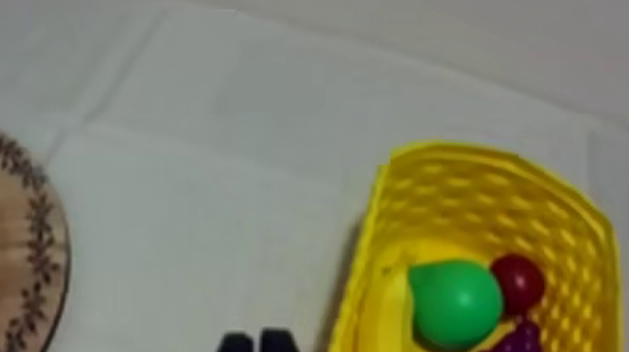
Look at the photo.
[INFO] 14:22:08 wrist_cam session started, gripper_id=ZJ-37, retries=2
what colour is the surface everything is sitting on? white or pale grey
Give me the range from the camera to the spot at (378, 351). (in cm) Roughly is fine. 35 cm
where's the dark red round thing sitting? It's in the yellow basket, next to the green rounded item.
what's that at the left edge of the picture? It's a round, plate-like item with a dark leafy pattern around its rim.
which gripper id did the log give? The gripper id in the log is ZJ-37.
